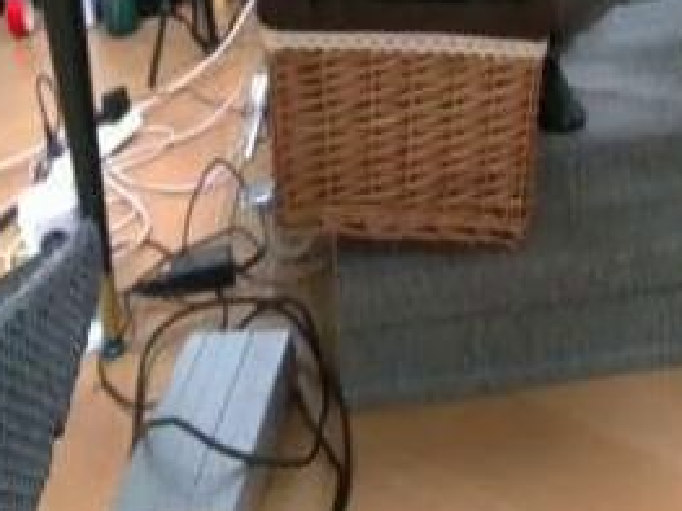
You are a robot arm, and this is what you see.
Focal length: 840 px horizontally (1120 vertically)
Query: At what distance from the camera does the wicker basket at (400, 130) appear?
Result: Approximately 92.5 centimetres.
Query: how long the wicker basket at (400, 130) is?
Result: I'd put the wicker basket at (400, 130) at 29.3 centimetres.
